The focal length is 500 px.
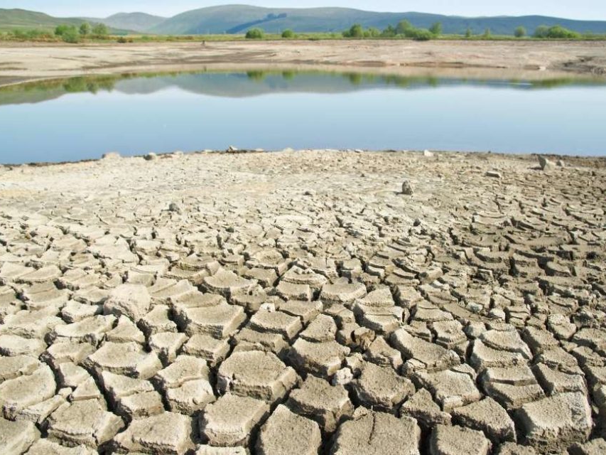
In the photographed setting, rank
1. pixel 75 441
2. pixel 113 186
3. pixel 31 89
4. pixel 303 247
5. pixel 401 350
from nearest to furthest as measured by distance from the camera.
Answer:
pixel 75 441
pixel 401 350
pixel 303 247
pixel 113 186
pixel 31 89

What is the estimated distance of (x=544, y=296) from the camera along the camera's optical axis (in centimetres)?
334

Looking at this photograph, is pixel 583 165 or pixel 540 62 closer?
pixel 583 165

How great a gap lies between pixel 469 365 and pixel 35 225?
3.85 metres

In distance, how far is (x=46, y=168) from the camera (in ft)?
27.4

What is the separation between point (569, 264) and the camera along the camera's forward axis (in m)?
3.78

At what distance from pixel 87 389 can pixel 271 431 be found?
3.17 feet

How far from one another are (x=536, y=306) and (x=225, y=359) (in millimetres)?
1994

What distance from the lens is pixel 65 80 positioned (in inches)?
857

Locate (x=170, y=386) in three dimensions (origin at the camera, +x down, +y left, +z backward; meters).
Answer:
(0.79, 0.66, -2.52)

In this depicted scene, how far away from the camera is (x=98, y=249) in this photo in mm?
4049

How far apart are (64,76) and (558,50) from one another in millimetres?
33193

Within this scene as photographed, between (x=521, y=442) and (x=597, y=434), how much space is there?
1.27 feet

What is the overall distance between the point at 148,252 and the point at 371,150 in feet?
21.6

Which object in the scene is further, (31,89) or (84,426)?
(31,89)

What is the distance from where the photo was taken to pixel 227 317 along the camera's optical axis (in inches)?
121

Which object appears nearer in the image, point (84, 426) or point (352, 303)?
point (84, 426)

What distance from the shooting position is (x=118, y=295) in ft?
10.7

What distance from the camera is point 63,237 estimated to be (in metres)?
4.30

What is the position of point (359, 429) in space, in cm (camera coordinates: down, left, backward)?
(91, -26, -225)

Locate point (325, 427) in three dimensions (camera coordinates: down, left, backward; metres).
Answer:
(0.92, -0.10, -2.31)

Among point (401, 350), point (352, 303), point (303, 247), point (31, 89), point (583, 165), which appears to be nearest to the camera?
point (401, 350)

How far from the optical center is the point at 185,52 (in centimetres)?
3728
